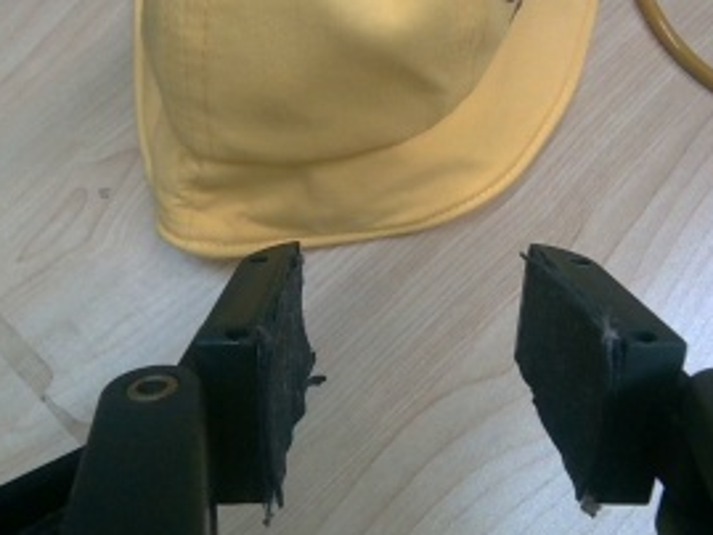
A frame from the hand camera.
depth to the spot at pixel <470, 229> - 0.215 m
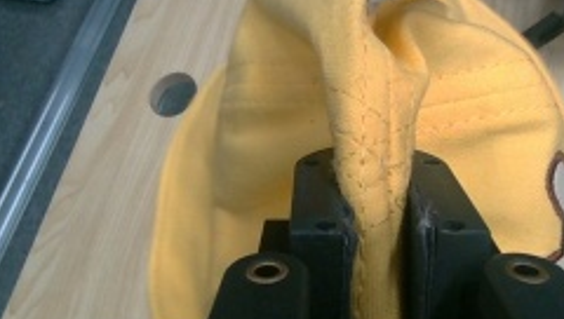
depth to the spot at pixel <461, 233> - 0.077 m
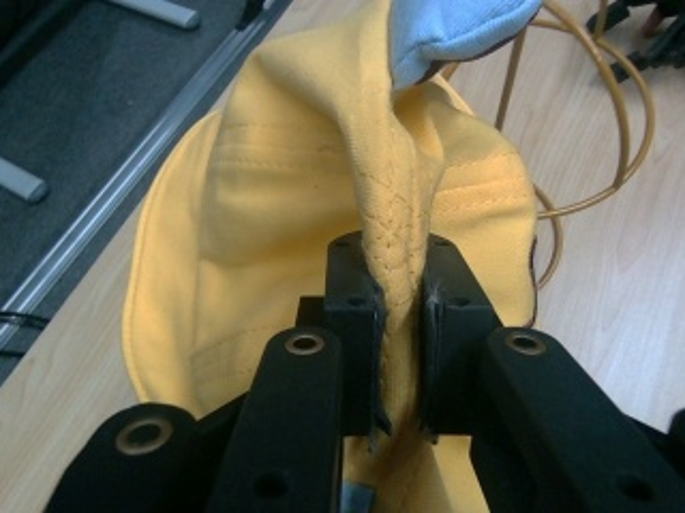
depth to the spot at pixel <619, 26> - 0.528 m
